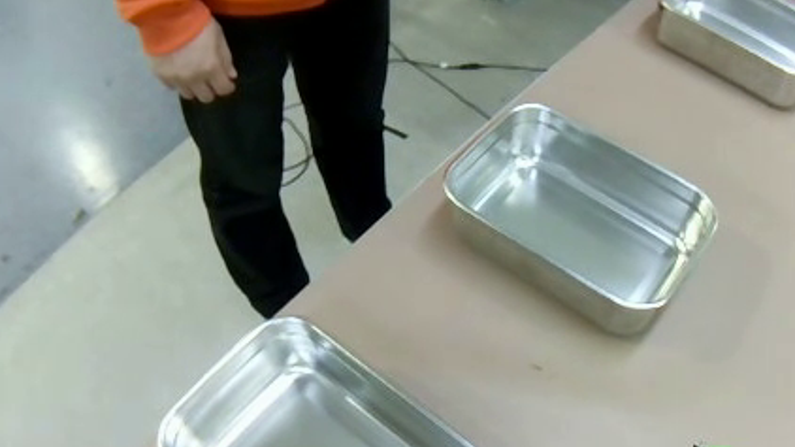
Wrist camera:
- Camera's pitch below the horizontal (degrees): 52
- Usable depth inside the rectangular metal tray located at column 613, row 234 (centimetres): 4.9
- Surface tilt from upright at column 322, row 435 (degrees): 89
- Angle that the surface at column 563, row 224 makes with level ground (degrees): 1
